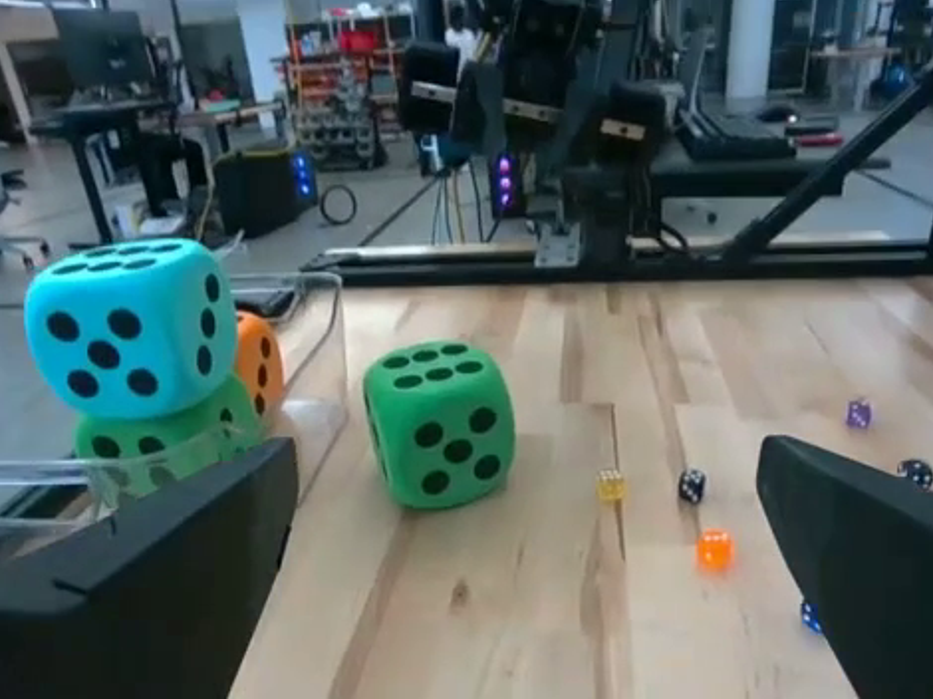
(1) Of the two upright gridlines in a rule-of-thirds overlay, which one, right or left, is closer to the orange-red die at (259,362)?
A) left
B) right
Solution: A)
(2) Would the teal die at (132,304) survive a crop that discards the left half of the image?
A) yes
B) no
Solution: B)
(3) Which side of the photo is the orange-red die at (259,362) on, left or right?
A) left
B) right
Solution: A)
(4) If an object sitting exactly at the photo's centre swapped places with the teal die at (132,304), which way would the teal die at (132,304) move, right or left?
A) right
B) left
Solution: A)
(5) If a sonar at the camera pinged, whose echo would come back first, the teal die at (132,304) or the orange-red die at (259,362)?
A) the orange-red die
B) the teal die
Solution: B)
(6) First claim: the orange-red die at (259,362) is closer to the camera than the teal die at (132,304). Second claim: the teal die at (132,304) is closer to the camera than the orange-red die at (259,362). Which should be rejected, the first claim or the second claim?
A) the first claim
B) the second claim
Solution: A)
